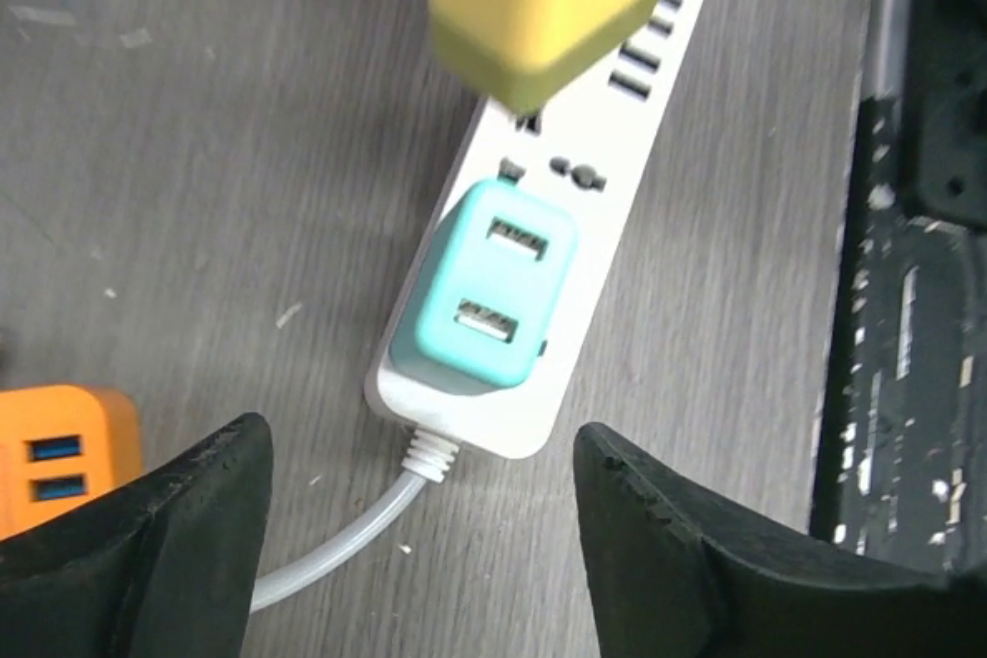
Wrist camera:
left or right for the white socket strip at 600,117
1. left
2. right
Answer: 2
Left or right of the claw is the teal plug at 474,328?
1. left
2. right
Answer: 2
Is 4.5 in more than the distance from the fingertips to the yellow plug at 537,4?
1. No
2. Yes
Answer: 2
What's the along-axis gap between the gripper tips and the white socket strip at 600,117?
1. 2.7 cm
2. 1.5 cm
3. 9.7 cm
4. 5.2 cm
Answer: 3
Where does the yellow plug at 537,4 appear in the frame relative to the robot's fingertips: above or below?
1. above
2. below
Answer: 1
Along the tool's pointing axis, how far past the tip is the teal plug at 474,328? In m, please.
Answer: 0.011 m
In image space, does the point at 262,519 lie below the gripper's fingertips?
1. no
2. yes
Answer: 2
